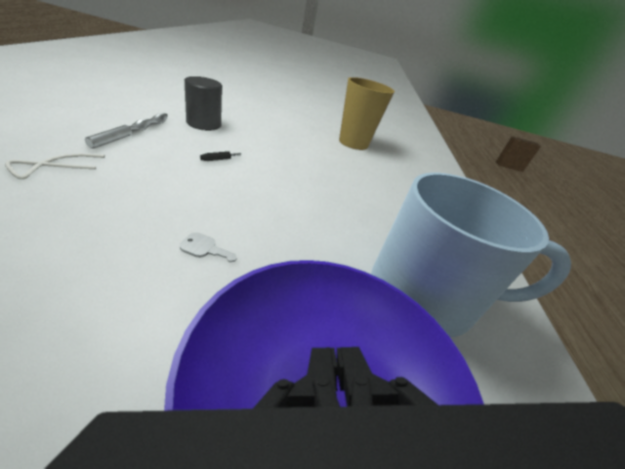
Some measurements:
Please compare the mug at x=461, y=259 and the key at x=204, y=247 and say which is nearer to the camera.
The mug
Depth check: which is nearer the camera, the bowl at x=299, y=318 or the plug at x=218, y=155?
The bowl
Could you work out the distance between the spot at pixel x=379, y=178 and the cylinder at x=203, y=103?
0.234 m
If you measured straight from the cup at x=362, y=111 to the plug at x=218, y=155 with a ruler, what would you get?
0.203 m
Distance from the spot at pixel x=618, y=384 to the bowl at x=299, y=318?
1.537 m
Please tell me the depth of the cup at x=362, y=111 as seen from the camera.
0.408 m
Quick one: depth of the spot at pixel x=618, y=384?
1.111 m
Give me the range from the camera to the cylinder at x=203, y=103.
0.365 m
